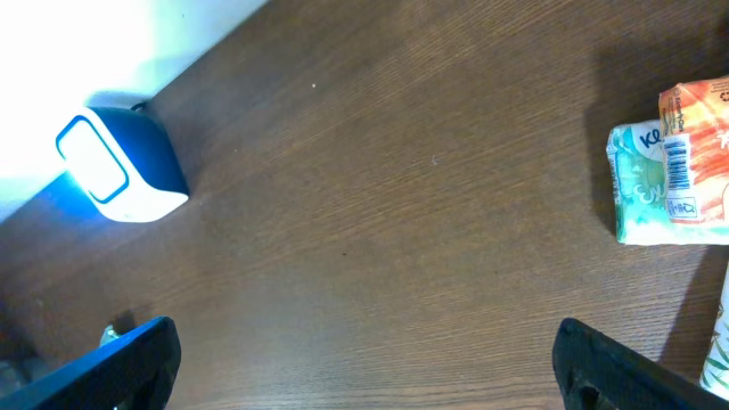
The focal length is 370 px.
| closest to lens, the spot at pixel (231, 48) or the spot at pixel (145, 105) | The spot at pixel (231, 48). |
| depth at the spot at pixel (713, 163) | 19 cm. |
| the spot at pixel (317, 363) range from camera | 38 cm. |
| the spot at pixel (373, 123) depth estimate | 33 cm. |
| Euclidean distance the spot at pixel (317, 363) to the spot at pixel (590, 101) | 33 cm. |
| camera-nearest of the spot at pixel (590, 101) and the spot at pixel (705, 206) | The spot at pixel (705, 206). |
